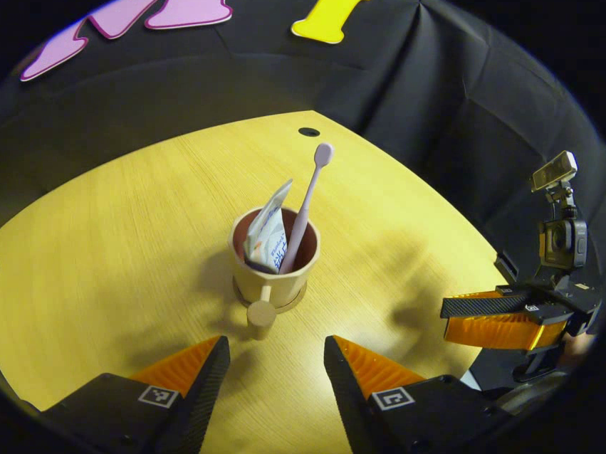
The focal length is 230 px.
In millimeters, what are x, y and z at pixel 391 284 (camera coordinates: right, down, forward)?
(126, 89, 295)

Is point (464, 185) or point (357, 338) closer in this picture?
point (357, 338)

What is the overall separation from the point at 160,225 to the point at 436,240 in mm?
464

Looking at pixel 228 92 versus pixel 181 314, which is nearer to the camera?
pixel 181 314

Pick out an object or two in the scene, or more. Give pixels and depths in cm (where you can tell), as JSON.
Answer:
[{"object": "wooden worktop", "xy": [110, 264], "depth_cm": 22.5}, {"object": "round coaster", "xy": [296, 301]}, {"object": "pink toothbrush", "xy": [298, 230]}, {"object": "stub handle", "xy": [260, 312]}, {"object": "white toothpaste tube", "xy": [268, 230]}]

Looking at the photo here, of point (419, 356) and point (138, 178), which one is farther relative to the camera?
point (138, 178)

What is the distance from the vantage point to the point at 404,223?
0.38m

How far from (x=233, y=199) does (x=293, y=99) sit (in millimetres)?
380

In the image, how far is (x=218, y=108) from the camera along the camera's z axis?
41.4 cm

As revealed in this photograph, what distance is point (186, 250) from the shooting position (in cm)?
26.9

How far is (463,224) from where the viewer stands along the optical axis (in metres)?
0.42

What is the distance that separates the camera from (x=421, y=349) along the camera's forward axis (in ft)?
0.78

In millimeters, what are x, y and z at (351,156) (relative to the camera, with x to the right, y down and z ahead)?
(111, -181, 485)

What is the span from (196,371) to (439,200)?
548 millimetres

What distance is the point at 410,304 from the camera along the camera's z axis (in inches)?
11.02

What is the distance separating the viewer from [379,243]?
33.8cm

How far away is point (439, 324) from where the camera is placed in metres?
0.27

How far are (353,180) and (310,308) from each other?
0.941ft
